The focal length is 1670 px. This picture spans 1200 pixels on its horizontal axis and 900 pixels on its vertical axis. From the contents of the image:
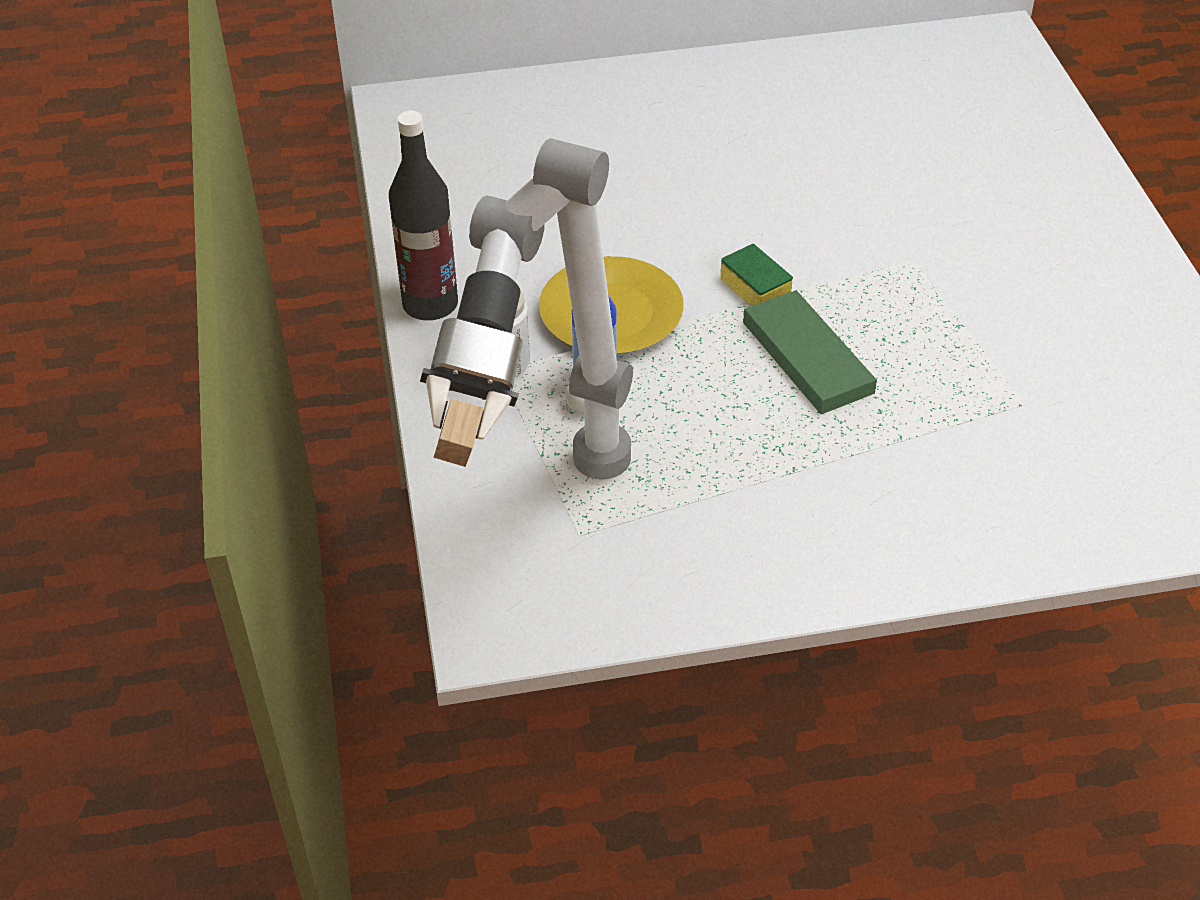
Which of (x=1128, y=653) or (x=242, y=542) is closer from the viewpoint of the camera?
(x=242, y=542)

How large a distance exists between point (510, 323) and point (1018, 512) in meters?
0.72

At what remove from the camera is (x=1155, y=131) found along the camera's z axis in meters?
4.07

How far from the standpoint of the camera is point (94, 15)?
446.5 centimetres

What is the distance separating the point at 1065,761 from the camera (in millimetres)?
2856

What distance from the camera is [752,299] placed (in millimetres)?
2236

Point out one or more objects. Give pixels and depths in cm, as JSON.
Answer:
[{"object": "block", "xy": [458, 432], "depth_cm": 154.9}, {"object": "sponge", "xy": [754, 275], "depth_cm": 223.5}]

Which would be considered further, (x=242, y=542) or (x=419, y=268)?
(x=419, y=268)

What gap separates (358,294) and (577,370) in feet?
6.04

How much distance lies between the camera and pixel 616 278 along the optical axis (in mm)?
2280

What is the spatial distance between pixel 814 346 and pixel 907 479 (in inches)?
9.08

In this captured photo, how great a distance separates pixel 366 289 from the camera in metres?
3.70

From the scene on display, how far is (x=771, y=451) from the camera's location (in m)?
2.07

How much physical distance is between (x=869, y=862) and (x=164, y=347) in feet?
6.06

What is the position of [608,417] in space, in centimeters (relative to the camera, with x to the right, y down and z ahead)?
(1.0, -3.8, 197.7)

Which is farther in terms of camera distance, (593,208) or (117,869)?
(117,869)

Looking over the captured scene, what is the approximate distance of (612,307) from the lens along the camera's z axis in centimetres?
206.0

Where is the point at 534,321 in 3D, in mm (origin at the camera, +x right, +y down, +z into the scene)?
(-88, -172, 2234)
